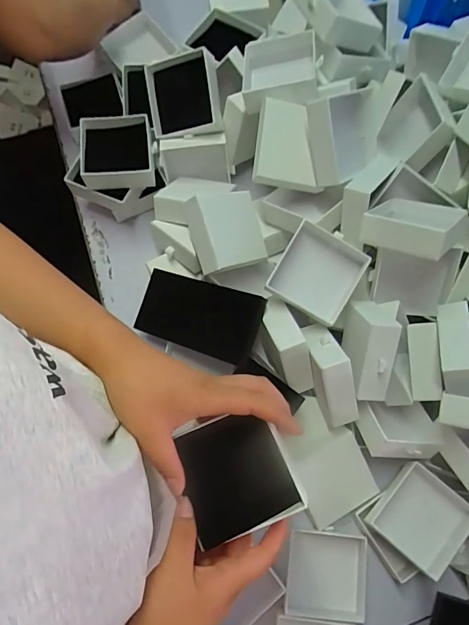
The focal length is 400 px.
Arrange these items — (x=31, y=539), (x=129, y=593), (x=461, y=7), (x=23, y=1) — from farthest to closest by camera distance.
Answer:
(x=461, y=7)
(x=23, y=1)
(x=129, y=593)
(x=31, y=539)

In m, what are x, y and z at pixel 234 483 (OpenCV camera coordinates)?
(0.000, 0.198, 0.448)

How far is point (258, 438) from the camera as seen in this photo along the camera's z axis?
45.9 centimetres

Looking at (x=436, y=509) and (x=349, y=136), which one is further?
(x=349, y=136)

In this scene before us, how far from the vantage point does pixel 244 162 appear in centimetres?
64.4

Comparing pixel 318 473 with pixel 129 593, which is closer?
pixel 129 593

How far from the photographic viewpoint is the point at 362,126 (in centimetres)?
52.5

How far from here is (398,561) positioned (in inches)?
17.39

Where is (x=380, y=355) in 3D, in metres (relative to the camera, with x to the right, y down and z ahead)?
(0.152, 0.046, 0.408)

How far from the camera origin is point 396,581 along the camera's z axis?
0.434m

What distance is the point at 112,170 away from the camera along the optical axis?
21.62 inches

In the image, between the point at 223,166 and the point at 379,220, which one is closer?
the point at 379,220

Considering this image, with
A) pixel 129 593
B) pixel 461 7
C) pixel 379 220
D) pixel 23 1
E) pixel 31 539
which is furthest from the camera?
pixel 461 7

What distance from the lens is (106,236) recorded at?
62.9 centimetres

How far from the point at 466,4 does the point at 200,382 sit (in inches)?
31.66

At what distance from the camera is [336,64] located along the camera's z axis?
55.0cm

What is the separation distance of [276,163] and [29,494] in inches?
19.46

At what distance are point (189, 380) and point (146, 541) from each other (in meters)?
0.108

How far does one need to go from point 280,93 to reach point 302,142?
0.201 feet

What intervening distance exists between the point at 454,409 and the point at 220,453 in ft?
0.848

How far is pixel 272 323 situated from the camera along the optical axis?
0.462 metres

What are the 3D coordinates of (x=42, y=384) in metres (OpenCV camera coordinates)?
(-0.093, 0.036, 0.201)

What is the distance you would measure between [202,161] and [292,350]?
325 mm
